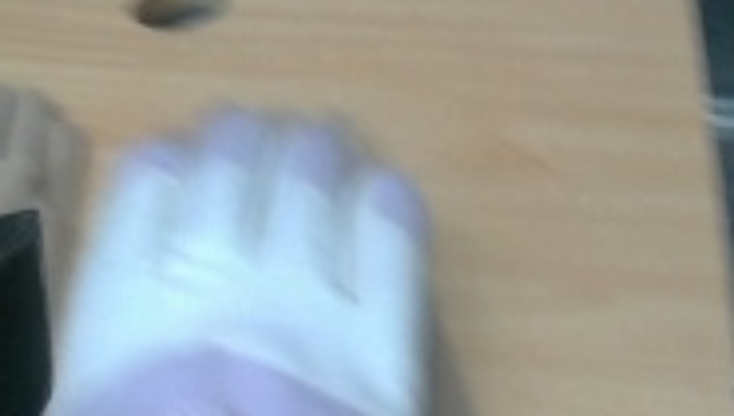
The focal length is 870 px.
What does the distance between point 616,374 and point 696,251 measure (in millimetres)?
63

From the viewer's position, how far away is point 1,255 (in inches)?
3.23

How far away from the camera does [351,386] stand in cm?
21.9

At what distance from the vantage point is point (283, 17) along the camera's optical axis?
0.428 meters

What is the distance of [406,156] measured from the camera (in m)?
0.350

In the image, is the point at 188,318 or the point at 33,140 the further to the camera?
the point at 33,140

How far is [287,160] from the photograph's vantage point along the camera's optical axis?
279 millimetres

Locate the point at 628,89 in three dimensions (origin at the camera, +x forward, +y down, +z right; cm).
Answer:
(37.6, -5.1, 11.0)

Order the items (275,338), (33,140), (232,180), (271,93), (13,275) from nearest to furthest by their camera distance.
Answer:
1. (13,275)
2. (275,338)
3. (232,180)
4. (33,140)
5. (271,93)

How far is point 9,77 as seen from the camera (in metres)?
0.402

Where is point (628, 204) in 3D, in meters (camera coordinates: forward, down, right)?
(0.326, -0.001, 0.096)

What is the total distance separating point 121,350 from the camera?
0.225 metres

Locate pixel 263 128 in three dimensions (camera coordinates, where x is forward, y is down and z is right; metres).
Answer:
(0.298, -0.027, -0.036)

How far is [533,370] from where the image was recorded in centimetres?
27.5

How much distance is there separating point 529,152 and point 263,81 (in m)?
0.124

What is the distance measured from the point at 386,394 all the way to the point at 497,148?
0.156m

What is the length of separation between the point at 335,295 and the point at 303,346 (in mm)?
20

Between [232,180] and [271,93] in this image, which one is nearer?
[232,180]

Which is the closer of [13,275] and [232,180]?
[13,275]

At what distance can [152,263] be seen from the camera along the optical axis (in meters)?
0.245

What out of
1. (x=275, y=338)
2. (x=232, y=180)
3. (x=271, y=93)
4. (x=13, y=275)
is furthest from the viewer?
(x=271, y=93)

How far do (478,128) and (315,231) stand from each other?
0.128m

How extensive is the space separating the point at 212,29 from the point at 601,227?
0.703 feet
